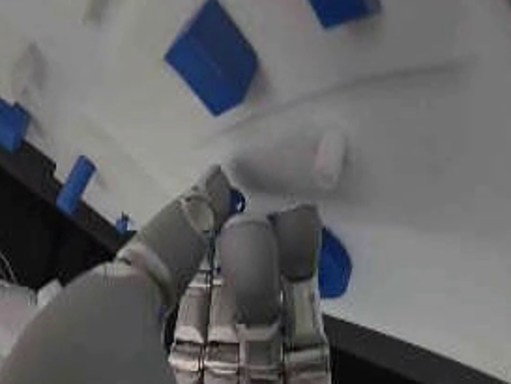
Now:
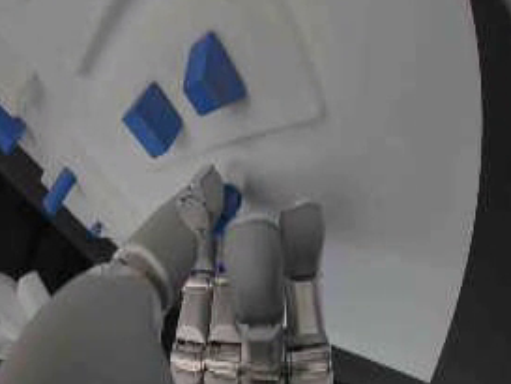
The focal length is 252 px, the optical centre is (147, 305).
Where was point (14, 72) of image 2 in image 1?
[4, 44]
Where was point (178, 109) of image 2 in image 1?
[251, 37]
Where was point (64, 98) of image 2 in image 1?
[72, 63]
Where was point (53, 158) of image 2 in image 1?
[65, 146]
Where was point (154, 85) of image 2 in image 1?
[212, 1]
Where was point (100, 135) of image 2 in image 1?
[122, 105]
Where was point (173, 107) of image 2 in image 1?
[243, 35]
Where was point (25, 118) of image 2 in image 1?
[26, 104]
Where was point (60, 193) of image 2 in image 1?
[77, 187]
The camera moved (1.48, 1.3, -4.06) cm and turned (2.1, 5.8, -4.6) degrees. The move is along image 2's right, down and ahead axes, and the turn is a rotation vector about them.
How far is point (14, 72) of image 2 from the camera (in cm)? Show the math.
In image 1: (4, 44)
Lens distortion: too large to triangulate
Depth by eye ≈ 13.6 cm
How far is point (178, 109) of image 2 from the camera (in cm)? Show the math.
In image 1: (251, 37)
Lens distortion: too large to triangulate
Depth by eye ≈ 10.0 cm
